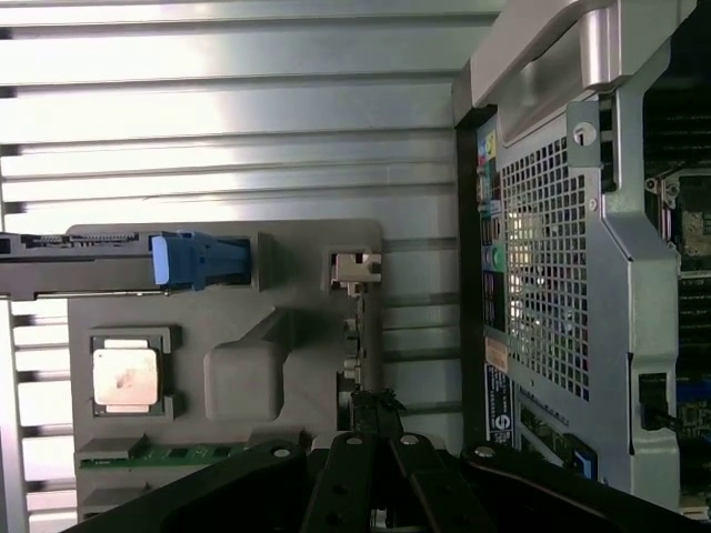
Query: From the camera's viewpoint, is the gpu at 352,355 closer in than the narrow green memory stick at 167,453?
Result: Yes
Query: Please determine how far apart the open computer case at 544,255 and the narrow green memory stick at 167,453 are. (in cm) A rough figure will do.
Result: I get 27 cm.
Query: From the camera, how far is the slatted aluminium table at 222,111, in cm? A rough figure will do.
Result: 31 cm or so.
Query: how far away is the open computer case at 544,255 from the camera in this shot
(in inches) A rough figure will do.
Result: The camera is 8 in from the open computer case at 544,255.
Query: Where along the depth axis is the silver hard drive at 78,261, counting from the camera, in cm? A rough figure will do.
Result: It's roughly 15 cm from the lens.
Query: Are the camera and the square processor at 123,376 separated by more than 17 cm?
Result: Yes
